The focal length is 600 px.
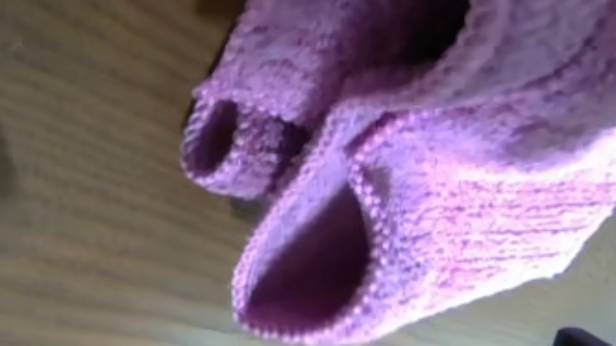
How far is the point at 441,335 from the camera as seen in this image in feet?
0.958

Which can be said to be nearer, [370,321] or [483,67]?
[483,67]

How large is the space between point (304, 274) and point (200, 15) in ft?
0.194

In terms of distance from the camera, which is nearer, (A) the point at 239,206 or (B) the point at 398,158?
(B) the point at 398,158

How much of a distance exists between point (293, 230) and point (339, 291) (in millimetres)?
21

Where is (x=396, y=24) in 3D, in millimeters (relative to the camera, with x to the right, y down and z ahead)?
(15, -25, 102)

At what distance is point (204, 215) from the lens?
0.145 metres

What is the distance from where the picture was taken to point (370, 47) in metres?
0.103

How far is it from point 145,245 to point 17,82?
5.4 cm

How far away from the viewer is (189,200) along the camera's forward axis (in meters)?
0.139

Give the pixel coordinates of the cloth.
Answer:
[478,87]

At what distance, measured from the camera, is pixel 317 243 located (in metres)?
0.129

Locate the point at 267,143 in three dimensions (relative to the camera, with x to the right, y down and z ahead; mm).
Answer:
(-8, -6, 114)

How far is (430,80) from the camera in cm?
9.0

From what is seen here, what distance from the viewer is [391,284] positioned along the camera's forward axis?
0.135m

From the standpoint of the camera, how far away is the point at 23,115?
10.1cm

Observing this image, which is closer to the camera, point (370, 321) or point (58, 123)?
point (58, 123)
